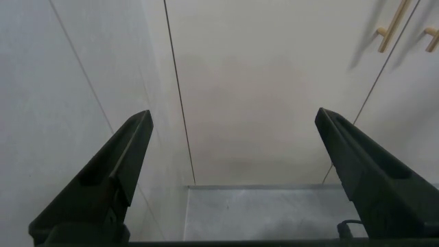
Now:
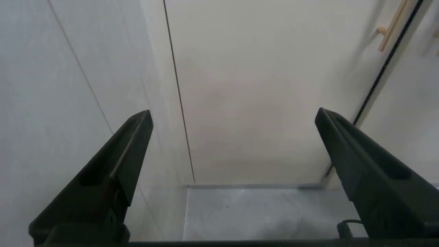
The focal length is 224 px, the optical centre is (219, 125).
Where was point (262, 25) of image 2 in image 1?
[262, 26]
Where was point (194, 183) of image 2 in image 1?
[194, 184]
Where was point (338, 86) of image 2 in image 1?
[338, 86]
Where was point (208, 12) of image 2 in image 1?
[208, 12]
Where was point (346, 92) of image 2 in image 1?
[346, 93]
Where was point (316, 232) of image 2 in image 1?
[317, 233]
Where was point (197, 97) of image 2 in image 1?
[197, 98]
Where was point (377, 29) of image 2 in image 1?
[377, 30]
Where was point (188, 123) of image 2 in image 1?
[188, 123]
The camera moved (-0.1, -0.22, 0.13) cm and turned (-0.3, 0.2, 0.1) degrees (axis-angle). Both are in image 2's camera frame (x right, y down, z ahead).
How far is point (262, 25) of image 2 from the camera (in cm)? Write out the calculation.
Match in image 1: (262, 26)
Lens distortion: small
Without the rotation = (262, 26) rotated by (0.3, -0.2, -0.1) degrees = (261, 25)
Shift in x = 261 - 262 = -1 px, too small to triangulate
Depth by eye ≈ 35.7 cm
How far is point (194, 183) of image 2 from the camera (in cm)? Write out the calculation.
Match in image 1: (194, 184)
Lens distortion: small
Without the rotation = (194, 184) rotated by (0.3, -0.2, -0.1) degrees = (193, 183)
Shift in x = 193 - 194 = -1 px, too small to triangulate
Depth by eye ≈ 69.5 cm
